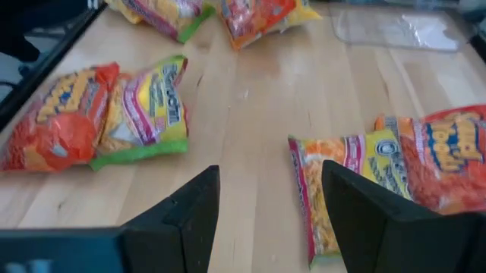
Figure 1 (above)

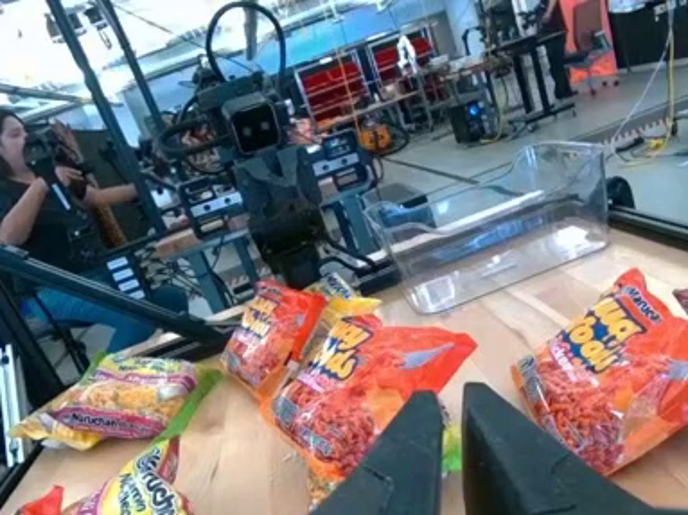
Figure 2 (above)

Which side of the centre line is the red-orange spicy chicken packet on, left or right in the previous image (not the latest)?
left
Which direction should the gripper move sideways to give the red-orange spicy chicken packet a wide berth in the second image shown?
left
